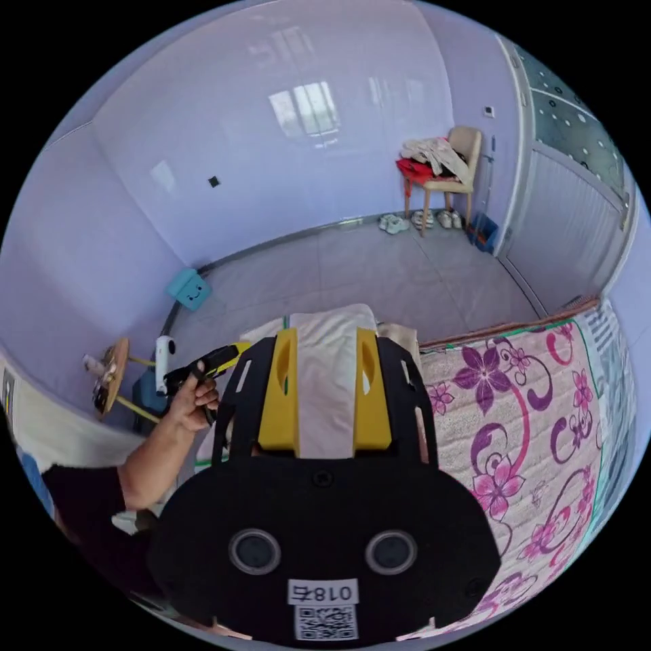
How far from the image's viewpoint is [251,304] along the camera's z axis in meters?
1.306

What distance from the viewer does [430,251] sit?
119.7cm

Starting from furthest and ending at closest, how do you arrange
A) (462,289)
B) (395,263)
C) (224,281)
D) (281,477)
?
(224,281)
(395,263)
(462,289)
(281,477)

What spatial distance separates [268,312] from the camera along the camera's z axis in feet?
3.997

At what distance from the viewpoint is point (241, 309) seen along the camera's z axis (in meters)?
1.307

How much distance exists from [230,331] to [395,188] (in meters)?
1.723

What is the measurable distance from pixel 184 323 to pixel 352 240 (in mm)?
1617

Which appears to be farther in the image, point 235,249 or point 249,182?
point 235,249

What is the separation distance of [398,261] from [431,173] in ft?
2.475

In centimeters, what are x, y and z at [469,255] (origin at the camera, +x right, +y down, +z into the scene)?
(104.4, -55.8, 110.7)

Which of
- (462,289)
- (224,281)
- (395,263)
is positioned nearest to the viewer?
(462,289)

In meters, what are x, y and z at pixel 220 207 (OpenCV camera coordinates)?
(-0.951, -1.101, 1.329)

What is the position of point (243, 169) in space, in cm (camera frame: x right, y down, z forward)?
(-66.8, -128.7, 110.4)

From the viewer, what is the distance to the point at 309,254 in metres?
1.455

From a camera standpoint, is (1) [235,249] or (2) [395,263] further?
(1) [235,249]

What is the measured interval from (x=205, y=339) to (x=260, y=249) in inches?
39.56

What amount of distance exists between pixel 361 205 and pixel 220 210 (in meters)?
1.247

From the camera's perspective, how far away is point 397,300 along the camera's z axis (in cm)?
103.9

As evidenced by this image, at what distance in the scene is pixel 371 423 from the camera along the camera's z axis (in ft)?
0.214

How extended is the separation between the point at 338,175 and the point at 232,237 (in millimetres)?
1124

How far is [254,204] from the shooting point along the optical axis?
136.4 cm

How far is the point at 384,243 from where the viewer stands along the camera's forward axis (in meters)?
1.331

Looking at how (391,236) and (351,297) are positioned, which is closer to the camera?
(351,297)
